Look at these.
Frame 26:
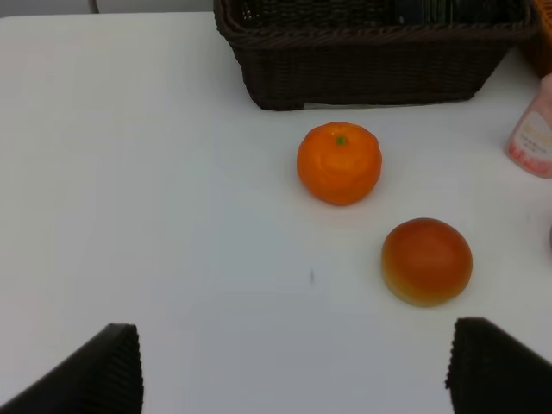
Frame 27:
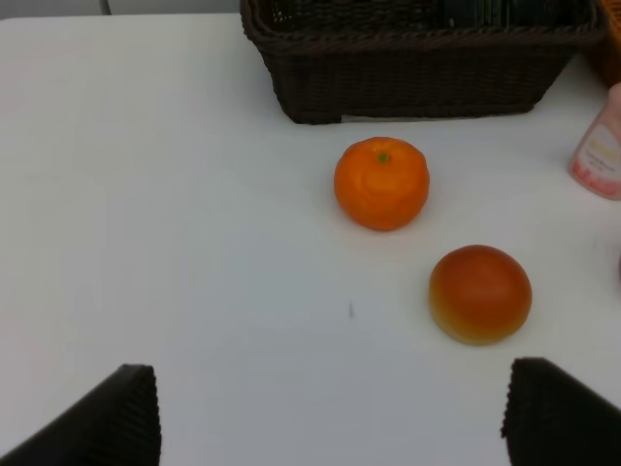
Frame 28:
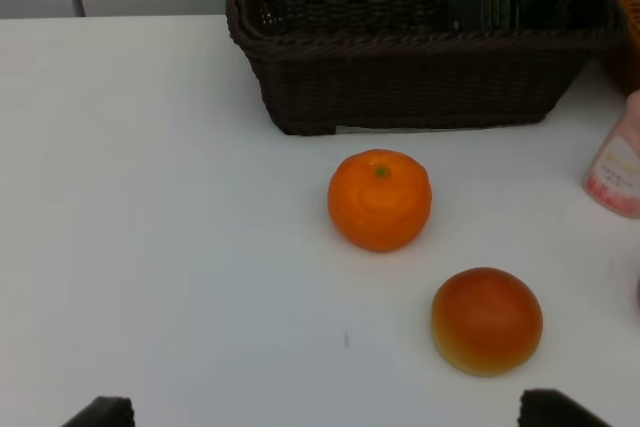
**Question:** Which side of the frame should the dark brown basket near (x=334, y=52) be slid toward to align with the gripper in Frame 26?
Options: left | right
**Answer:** left

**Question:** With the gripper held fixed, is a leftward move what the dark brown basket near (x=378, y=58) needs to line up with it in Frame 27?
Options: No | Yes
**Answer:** Yes

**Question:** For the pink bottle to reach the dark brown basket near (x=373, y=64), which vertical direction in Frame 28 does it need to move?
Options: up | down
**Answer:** up

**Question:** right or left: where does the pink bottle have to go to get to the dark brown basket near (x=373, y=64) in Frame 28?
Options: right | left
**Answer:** left

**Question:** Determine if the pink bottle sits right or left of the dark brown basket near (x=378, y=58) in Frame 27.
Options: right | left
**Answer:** right

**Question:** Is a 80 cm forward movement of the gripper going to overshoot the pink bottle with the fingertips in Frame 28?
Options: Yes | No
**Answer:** Yes

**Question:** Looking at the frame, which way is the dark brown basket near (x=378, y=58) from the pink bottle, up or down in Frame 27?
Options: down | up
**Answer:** up

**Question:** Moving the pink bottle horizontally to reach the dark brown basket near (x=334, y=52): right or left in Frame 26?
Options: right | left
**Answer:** left

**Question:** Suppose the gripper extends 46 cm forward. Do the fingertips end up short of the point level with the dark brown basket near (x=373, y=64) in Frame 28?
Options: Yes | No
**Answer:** No

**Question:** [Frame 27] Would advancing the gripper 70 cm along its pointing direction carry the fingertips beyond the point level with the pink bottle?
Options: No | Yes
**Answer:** Yes

